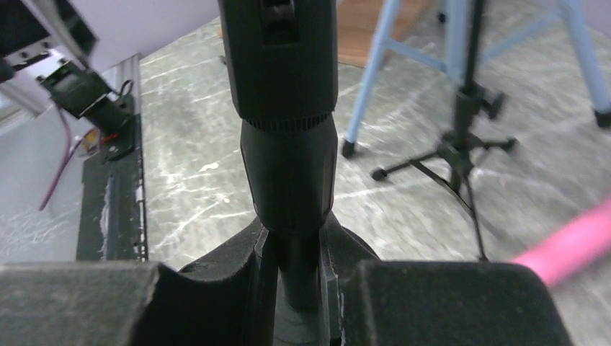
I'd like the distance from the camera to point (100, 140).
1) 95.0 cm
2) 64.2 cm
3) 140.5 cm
2)
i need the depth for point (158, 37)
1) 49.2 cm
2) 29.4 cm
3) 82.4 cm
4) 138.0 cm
3)
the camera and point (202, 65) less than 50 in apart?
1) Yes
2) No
1)
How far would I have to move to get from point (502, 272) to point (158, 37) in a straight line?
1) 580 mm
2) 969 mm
2)
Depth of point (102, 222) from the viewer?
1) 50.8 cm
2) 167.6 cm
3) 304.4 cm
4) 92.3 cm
1)
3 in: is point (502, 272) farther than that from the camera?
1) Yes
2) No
2)
